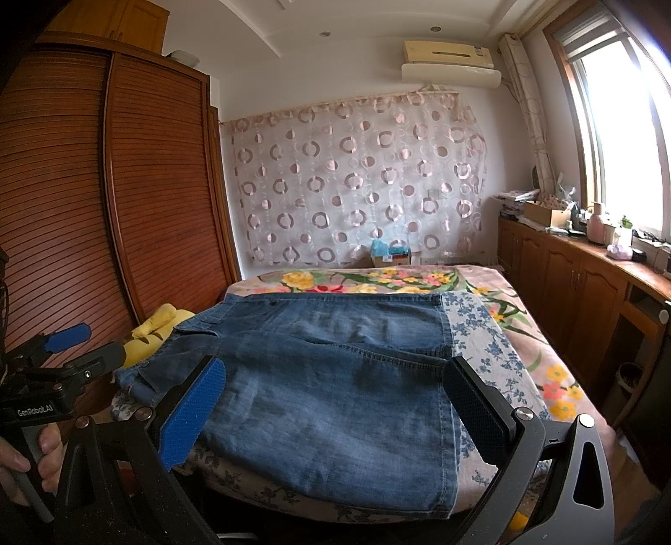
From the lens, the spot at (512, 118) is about 154cm away.
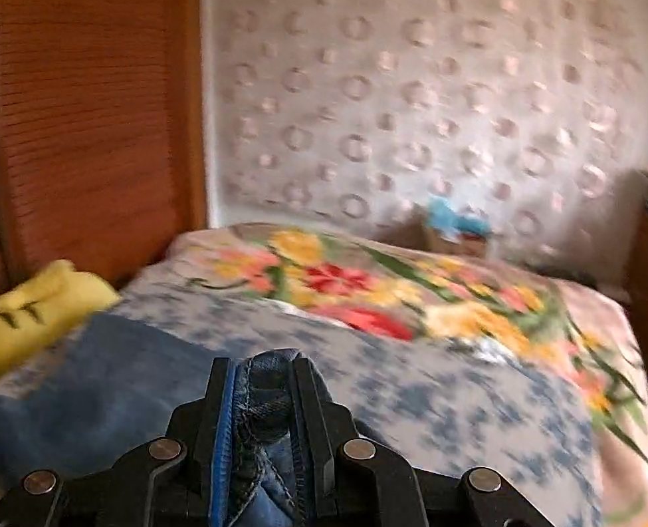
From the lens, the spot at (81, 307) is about 79cm away.
